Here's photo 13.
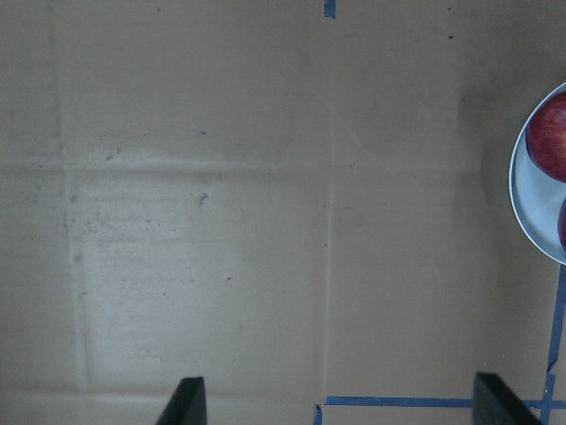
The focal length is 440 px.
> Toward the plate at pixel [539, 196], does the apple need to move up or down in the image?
Down
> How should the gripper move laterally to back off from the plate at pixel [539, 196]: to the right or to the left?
Left
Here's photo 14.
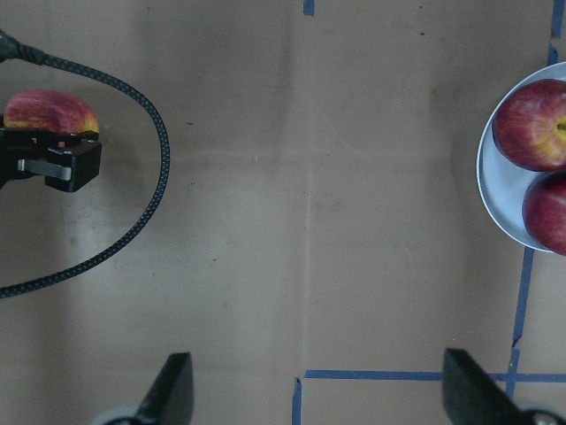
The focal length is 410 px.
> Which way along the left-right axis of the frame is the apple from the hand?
Right
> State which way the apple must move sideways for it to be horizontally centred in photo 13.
Left
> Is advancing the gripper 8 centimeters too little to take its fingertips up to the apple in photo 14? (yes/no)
Yes
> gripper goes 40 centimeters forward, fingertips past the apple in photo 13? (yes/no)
Yes
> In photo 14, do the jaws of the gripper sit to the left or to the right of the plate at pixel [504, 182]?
Left
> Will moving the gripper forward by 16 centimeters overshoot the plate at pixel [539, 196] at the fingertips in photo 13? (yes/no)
No
